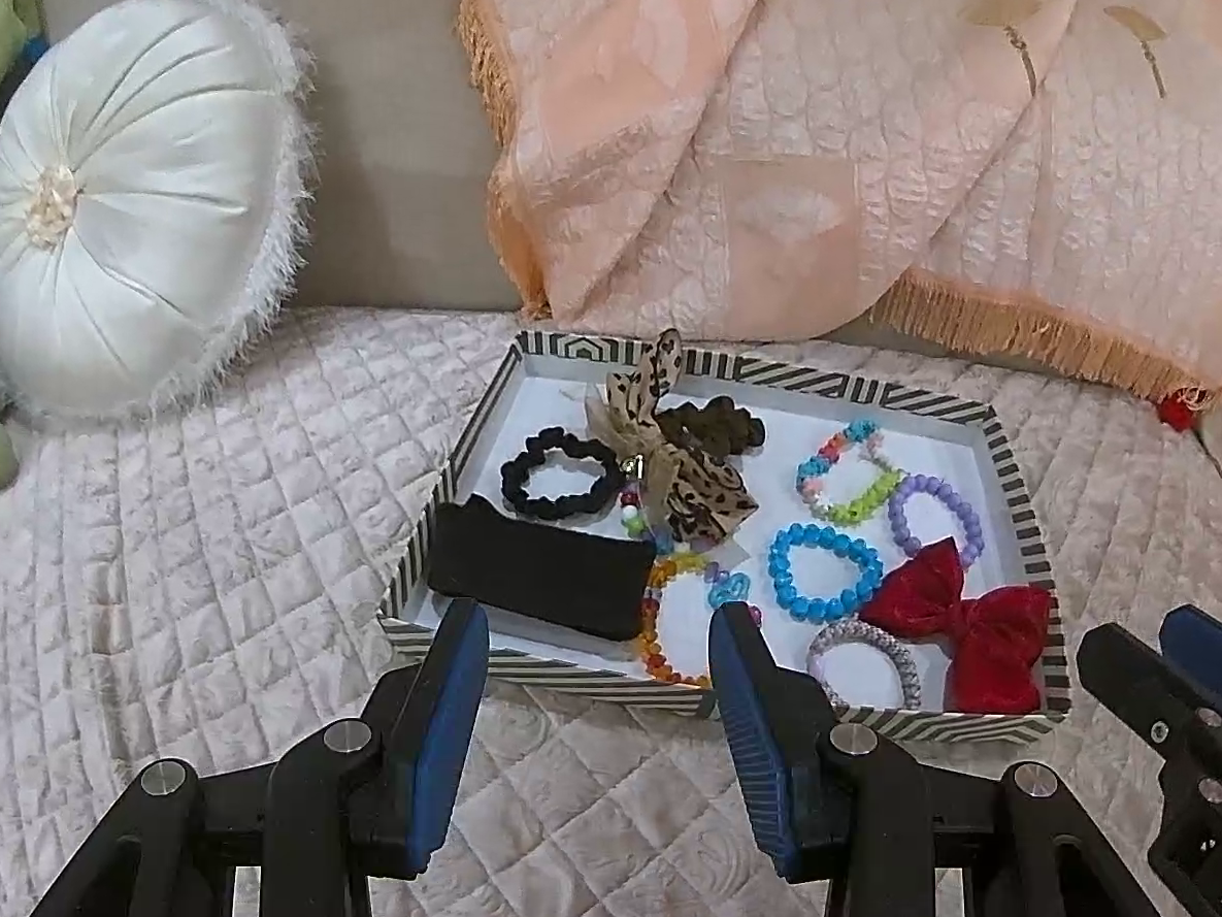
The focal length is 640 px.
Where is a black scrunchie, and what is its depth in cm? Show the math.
Position in the image: (514, 476)
Opposite edges: (510, 460), (615, 497)
Span in pixels = √((615 − 510)² + (497 − 460)²) = 111 px
Real span ≈ 6.6 cm
Distance = focal length × real span ÷ span in pixels = 640 × 6.6 ÷ 111 = 38.1 cm
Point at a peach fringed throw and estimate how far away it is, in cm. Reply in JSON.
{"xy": [784, 94], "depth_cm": 37.4}
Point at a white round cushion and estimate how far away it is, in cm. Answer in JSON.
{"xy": [141, 191], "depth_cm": 33.9}
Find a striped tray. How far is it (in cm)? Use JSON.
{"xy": [932, 433], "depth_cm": 39.2}
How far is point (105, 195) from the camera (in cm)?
33.7
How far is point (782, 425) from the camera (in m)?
0.402
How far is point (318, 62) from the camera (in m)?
0.410
